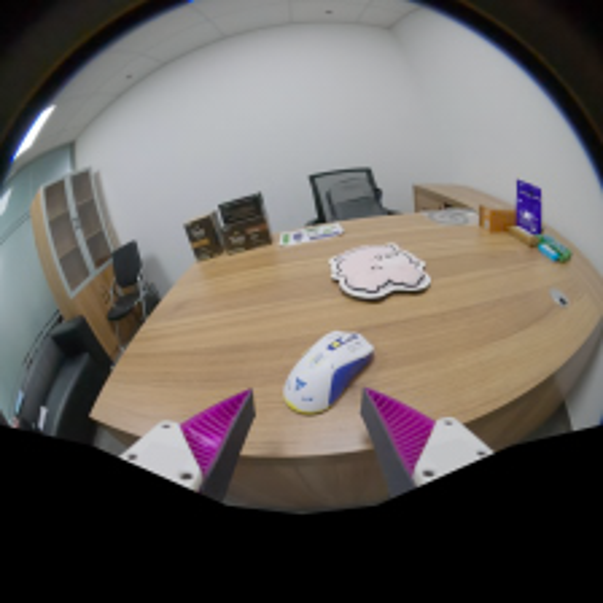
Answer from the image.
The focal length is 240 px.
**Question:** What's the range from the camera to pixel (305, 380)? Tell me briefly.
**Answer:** From the viewpoint of this photo, pixel (305, 380) is 9.6 inches away.

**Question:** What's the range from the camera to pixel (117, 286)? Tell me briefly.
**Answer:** From the viewpoint of this photo, pixel (117, 286) is 72.7 inches away.

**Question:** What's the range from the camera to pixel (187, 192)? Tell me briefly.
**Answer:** From the viewpoint of this photo, pixel (187, 192) is 67.8 inches away.

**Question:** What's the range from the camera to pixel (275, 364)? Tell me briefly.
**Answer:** From the viewpoint of this photo, pixel (275, 364) is 12.1 inches away.

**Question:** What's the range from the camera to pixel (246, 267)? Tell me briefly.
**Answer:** From the viewpoint of this photo, pixel (246, 267) is 24.1 inches away.

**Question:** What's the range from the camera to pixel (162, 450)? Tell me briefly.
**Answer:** From the viewpoint of this photo, pixel (162, 450) is 2.7 inches away.

